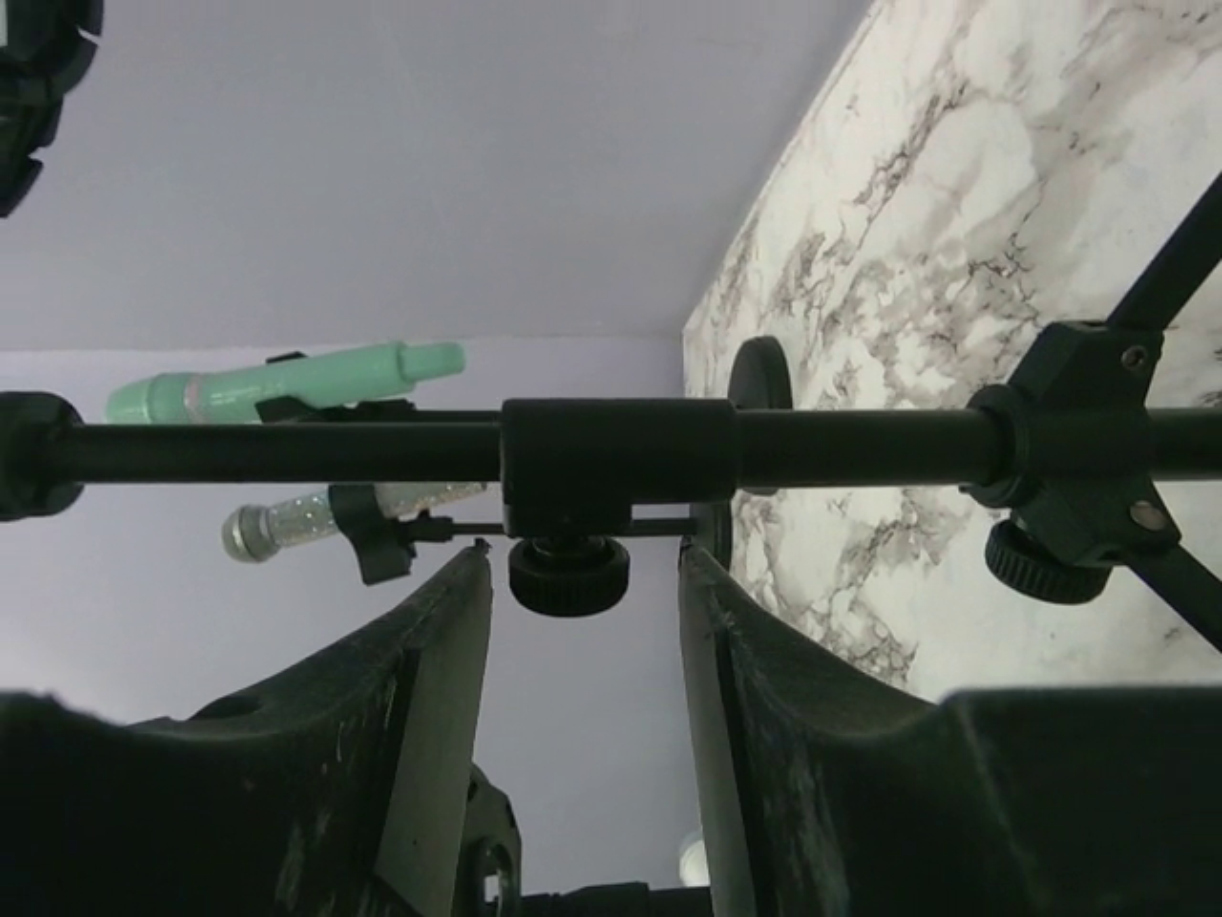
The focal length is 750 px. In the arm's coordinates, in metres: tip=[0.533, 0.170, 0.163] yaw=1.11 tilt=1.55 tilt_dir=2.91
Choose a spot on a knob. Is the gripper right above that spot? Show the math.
Knob: pixel (573, 574)
Where the gripper would land: right of the image
Error right in the image ≈ 0.016 m (measured parallel to the ground, though from here the point appears left of the landing spot)
Error up in the image ≈ -0.007 m
Image right, in the arm's axes = (cos(yaw), sin(yaw)) = (cos(1.11), sin(1.11)) = (0.445, 0.896)
Image up, in the arm's axes = (-sin(yaw), cos(yaw)) = (-0.896, 0.445)
Move = error right × image right + error up × image up = 0.016 × (0.445, 0.896) + (-0.007) × (-0.896, 0.445) = (0.013, 0.011) m
Goal = tip + move = (0.533, 0.170) + (0.013, 0.011) = (0.546, 0.181) m
Distance to move = √(0.013² + 0.011²) = 0.017 m
Lined up (within 0.02 m)? 0.017 < 0.02, so yes
